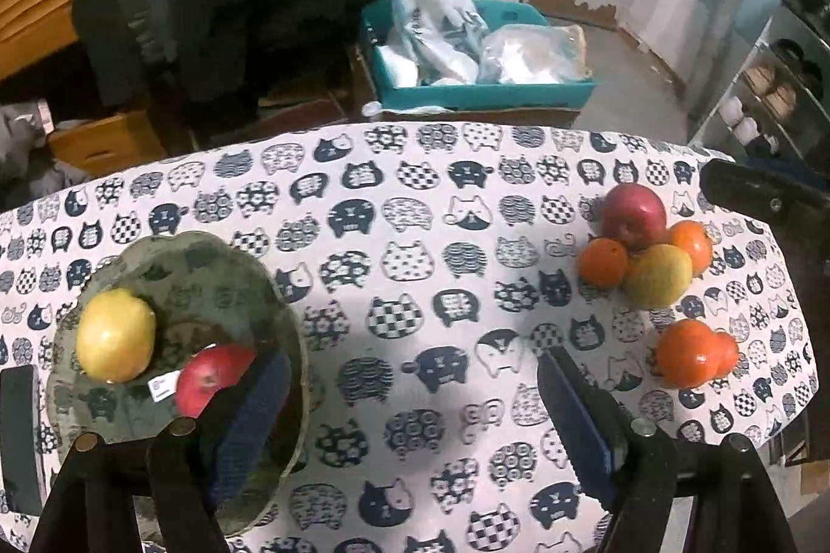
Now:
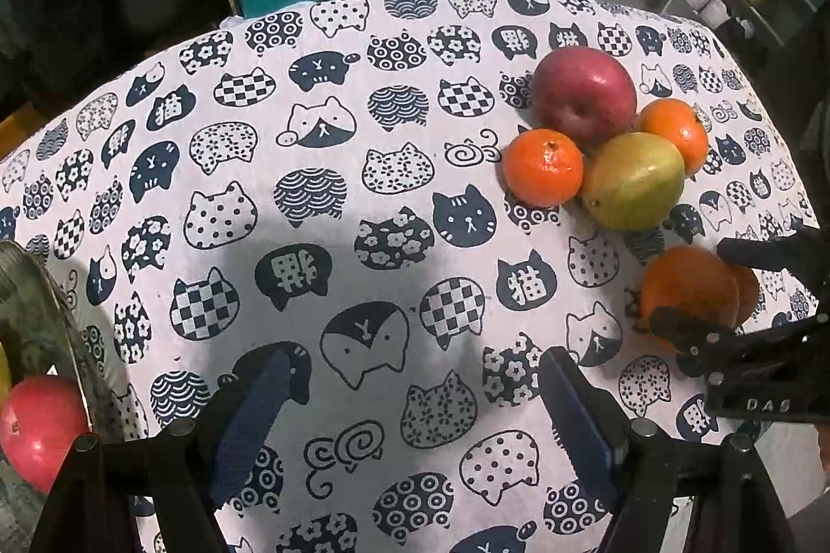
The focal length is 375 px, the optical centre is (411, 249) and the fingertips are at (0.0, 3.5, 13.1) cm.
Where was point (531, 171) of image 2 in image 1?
[595, 265]
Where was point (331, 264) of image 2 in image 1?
[479, 304]
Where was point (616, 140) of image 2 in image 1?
[650, 249]
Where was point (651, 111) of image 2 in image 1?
[677, 228]
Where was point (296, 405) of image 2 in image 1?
[458, 384]
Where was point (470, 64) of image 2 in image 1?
[561, 186]
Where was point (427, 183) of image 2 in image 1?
[534, 264]
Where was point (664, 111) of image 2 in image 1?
[685, 230]
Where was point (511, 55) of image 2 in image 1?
[588, 181]
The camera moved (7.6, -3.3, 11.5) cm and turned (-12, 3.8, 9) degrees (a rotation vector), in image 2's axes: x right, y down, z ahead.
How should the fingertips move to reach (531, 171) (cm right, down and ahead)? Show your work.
Same point in image 1: (595, 265)
Lens distortion: too large to triangulate
Estimated depth ≈ 19.6 cm
Right of the camera ≈ 6.6 cm
Down from the camera ≈ -4.3 cm
Offset = (right, down, depth) - fingertips = (6.6, -4.3, 19.6) - (0.0, 3.5, 13.1) = (6.6, -7.8, 6.5) cm
Is that point where the fingertips would close? no
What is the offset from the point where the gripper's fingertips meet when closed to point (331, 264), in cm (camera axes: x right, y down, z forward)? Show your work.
Same point in image 1: (479, 304)
Lens distortion: small
Corrected for the turn = (479, 304) rotated by (12, -3.8, -9) degrees = (455, 216)
Shift in x = 455 - 331 = 124 px
Pixels from centre = 455 - 411 = 44 px
Depth = (focal length · move right - pixels from centre · move ahead) / shift = (375 · 7.6 - 44 · 11.5) / 124 = (2850 - 506) / 124 = 2344 / 124 = 18.9 cm
Right of the camera = (x - centre x) · depth / focal length = (331 - 411) · 18.9 / 375 = -4.0 cm
Down from the camera = (y - centre y) · depth / focal length = (264 - 249) · 18.9 / 375 = 0.8 cm
Offset = (right, down, depth) - fingertips = (-4.0, 0.8, 18.9) - (0.0, 3.5, 13.1) = (-4.0, -2.7, 5.8) cm
Is that point where the fingertips would close? no
